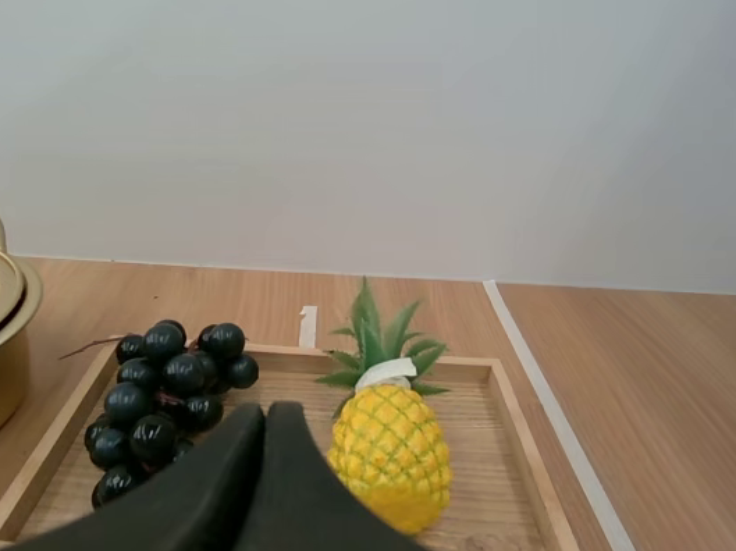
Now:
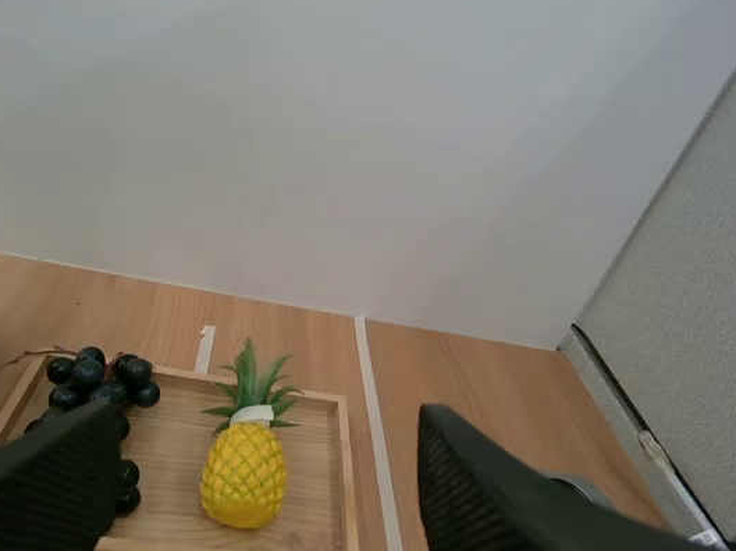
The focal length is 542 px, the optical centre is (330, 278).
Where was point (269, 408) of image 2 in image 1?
[407, 361]
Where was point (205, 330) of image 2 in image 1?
[305, 310]
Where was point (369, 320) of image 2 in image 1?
[501, 284]
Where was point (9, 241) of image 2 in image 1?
[77, 243]
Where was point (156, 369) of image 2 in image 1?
[251, 345]
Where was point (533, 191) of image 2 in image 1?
[698, 74]
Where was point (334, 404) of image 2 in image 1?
[486, 369]
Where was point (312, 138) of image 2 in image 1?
[403, 53]
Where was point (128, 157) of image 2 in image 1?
[193, 118]
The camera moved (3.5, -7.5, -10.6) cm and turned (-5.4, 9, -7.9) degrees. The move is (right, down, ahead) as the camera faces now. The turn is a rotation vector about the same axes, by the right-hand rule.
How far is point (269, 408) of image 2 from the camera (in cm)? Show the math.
Same point in image 1: (407, 361)
Lens distortion: small
Corrected for the turn = (407, 361) rotated by (5.4, -9, 7.9) degrees = (313, 313)
Shift in y = 313 - 408 = -95 px
Pixels from centre = 313 - 278 = 35 px
Depth = (focal length · move down - pixels from centre · move ahead) / shift = (542 · (-7.5) - 35 · (-10.6)) / (-95) = (-4065 - (-371)) / (-95) = -3694 / (-95) = 38.9 cm
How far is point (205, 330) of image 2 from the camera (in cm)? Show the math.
Same point in image 1: (305, 310)
Lens distortion: small
Corrected for the turn = (305, 310) rotated by (5.4, -9, 7.9) degrees = (218, 249)
Shift in y = 249 - 330 = -81 px
Pixels from centre = 249 - 278 = -29 px
Depth = (focal length · move down - pixels from centre · move ahead) / shift = (542 · (-7.5) - (-29) · (-10.6)) / (-81) = (-4065 - 307.4) / (-81) = -4372.4 / (-81) = 54.0 cm
